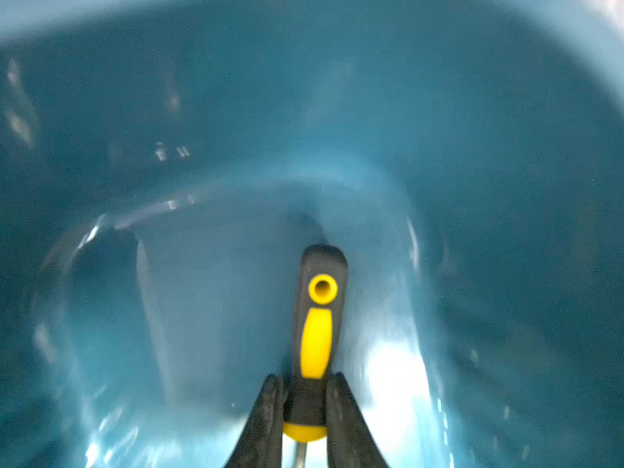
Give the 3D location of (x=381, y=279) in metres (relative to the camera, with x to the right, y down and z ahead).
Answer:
(0.025, 0.016, 0.097)

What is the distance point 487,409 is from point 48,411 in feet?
0.482

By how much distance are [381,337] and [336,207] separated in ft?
0.159

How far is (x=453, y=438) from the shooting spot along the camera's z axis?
10.2 centimetres

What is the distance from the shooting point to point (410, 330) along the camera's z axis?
99mm

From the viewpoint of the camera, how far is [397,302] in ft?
0.321

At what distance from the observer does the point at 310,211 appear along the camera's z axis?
0.093 meters

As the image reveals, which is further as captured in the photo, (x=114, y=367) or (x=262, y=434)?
(x=114, y=367)

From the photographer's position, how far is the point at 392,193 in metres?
0.092

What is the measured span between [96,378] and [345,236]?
99 millimetres

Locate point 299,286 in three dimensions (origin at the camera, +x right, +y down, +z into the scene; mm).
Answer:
(-4, 15, 79)

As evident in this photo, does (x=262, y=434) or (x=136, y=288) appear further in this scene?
(x=136, y=288)

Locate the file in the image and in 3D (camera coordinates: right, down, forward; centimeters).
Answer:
(317, 337), at (0.1, 2.9, 7.7)

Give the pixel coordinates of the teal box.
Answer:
[498,162]

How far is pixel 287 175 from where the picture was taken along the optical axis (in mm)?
90

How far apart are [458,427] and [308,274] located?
0.280 ft

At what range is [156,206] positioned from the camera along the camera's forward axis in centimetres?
8.6

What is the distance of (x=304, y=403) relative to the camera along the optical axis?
7.7cm
